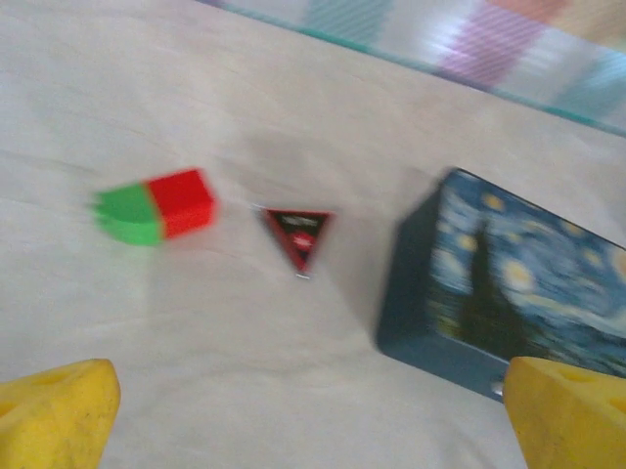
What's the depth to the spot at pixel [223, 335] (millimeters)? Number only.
250
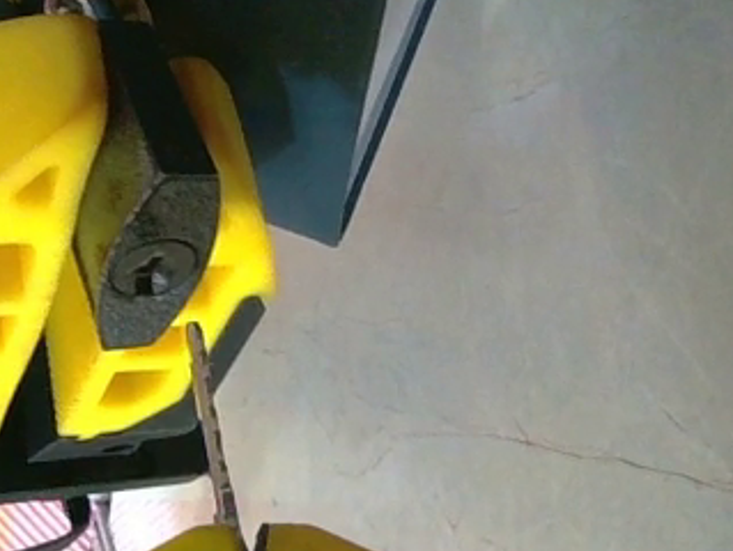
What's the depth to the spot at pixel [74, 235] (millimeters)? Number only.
112
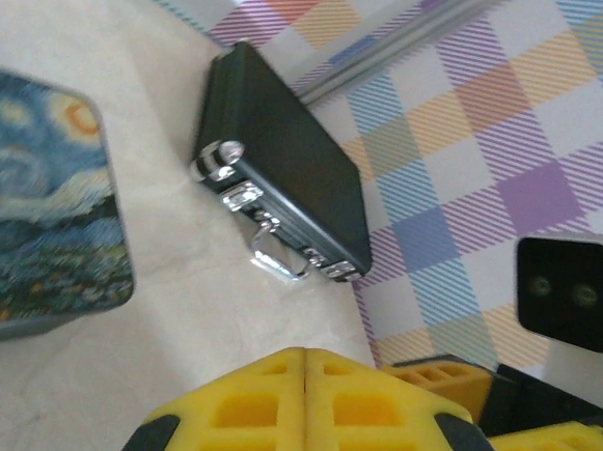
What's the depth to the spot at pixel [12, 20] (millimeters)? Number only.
305
